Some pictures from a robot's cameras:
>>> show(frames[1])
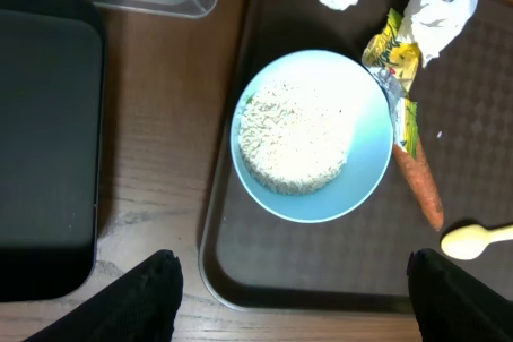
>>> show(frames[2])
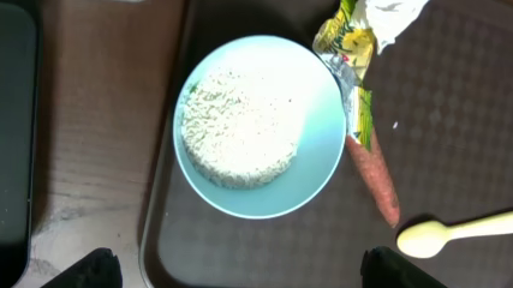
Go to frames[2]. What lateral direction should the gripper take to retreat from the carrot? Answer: Left.
